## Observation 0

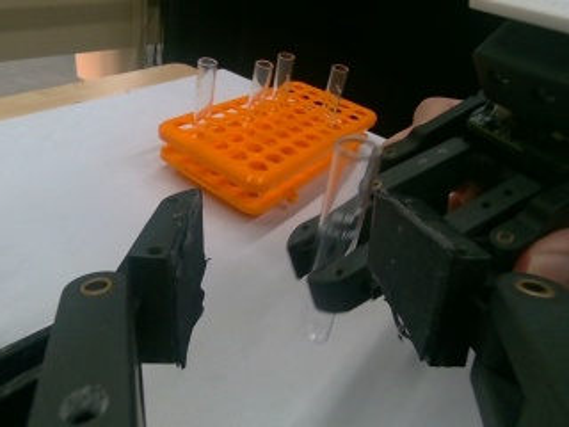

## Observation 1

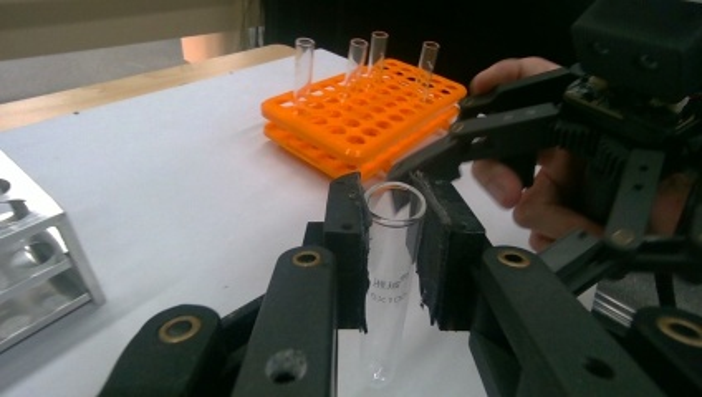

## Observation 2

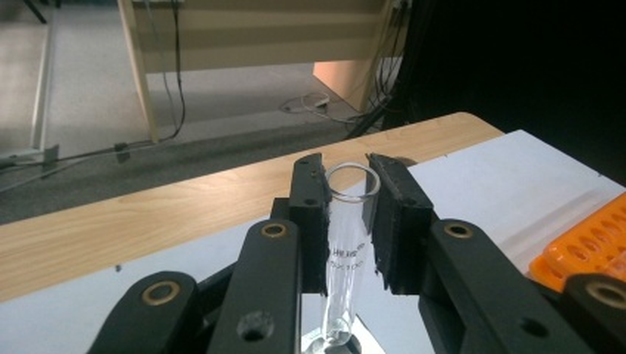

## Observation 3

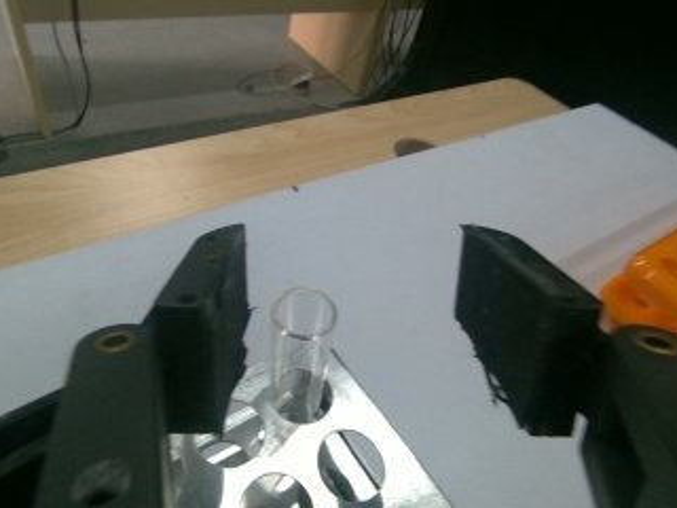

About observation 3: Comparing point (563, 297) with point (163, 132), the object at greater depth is point (163, 132).
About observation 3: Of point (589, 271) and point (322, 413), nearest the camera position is point (322, 413).
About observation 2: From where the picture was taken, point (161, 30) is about 1201 mm away.
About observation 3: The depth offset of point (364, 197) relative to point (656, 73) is -678 mm.
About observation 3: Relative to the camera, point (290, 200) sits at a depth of 304 mm.
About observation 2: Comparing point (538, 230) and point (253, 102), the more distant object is point (253, 102).
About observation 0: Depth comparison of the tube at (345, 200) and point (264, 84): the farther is point (264, 84).
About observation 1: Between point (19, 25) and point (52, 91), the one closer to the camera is point (19, 25).
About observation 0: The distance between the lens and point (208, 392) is 211 mm.
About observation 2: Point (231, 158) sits 1466 mm from the camera.
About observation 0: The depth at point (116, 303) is 65 mm.
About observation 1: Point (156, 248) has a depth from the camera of 257 mm.
